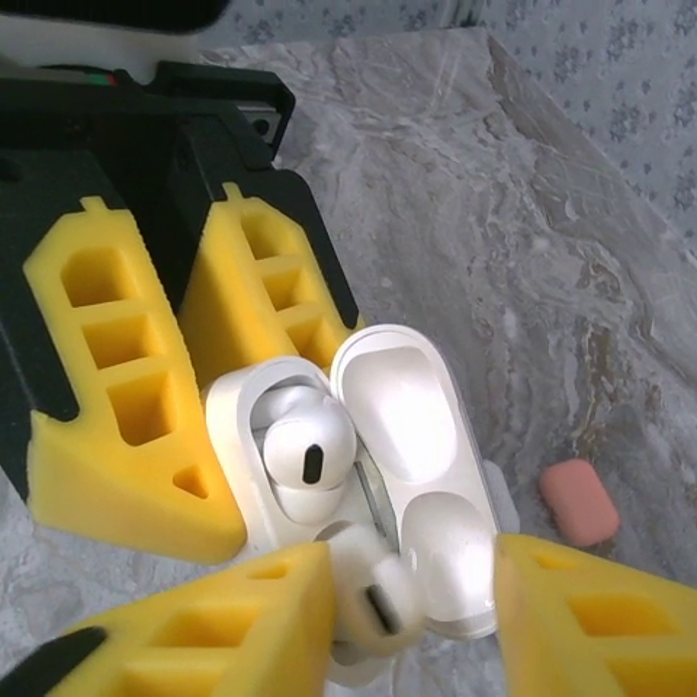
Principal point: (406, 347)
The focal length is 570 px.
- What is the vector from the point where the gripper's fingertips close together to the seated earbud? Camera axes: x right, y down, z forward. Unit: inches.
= -0.7, -0.8, -0.2
